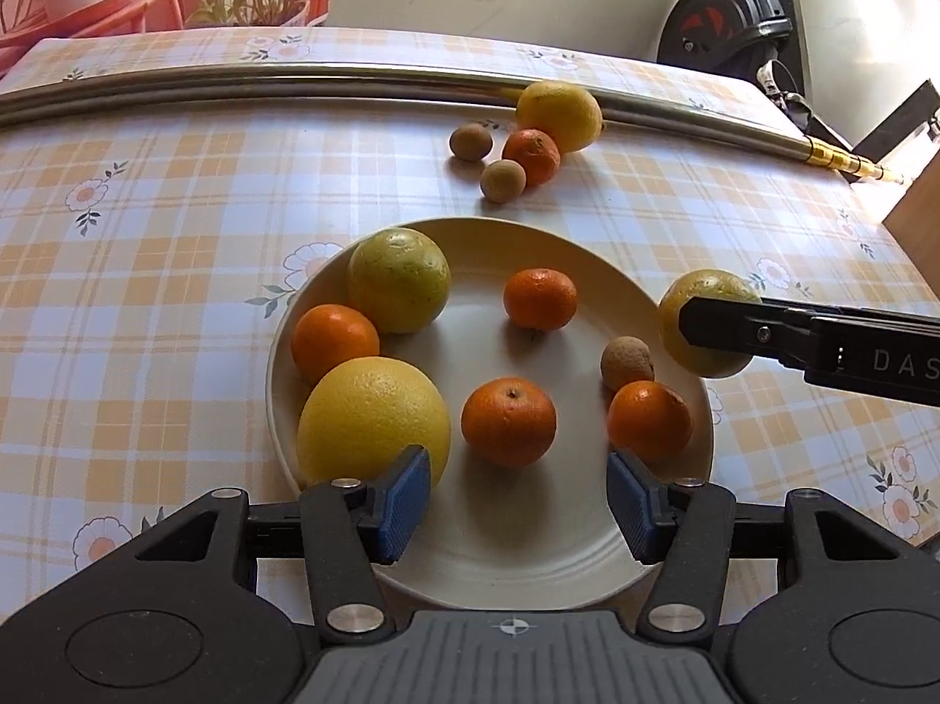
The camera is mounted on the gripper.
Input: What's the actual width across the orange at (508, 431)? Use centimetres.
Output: Around 3.8 centimetres.
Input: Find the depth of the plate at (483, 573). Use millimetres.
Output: Around 194 millimetres.
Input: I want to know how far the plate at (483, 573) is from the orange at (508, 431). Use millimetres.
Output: Around 57 millimetres.
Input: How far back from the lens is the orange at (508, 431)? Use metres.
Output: Around 0.201 metres.
